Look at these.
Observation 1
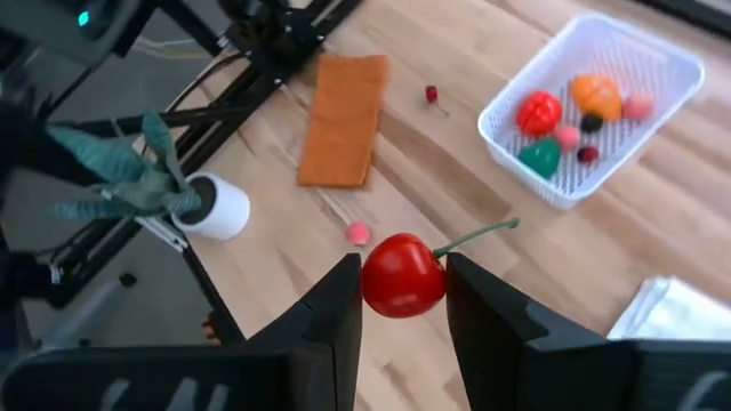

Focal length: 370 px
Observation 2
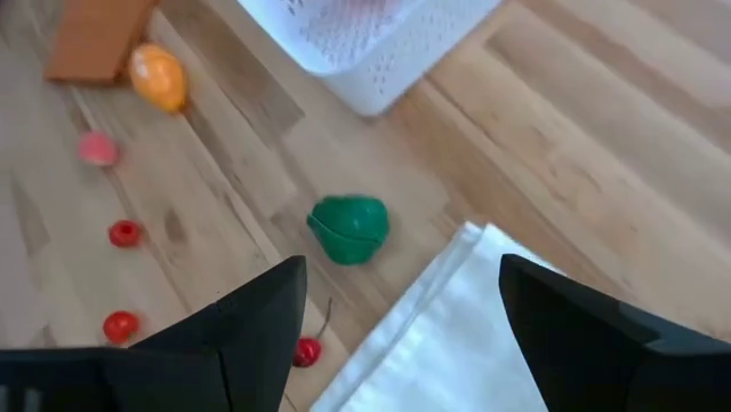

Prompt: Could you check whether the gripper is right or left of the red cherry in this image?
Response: right

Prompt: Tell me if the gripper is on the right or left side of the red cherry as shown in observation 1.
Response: left

